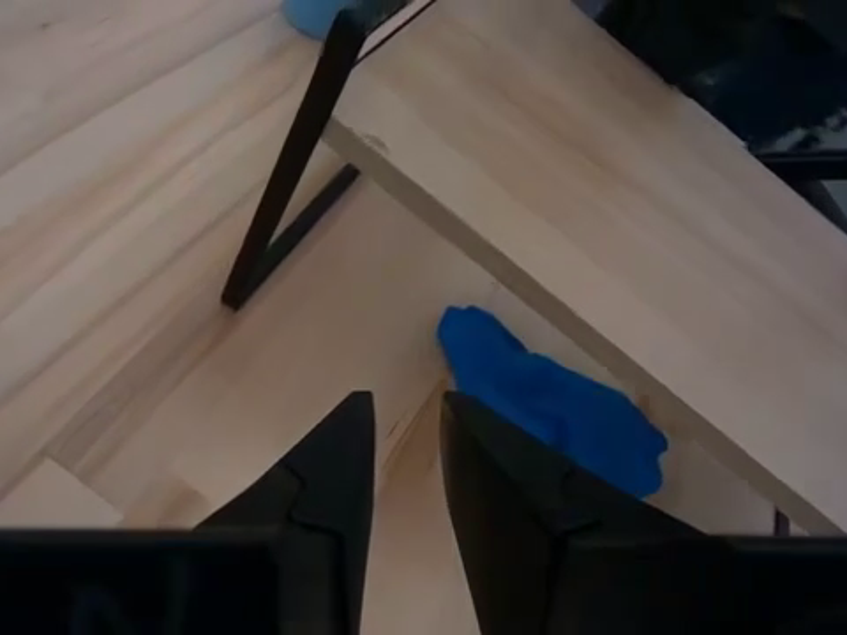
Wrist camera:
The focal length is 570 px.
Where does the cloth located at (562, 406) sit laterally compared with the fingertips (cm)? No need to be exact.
Maybe 11 centimetres right.
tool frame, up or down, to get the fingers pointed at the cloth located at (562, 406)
The gripper should go down.
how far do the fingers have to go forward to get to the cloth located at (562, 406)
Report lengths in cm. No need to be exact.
21 centimetres more.
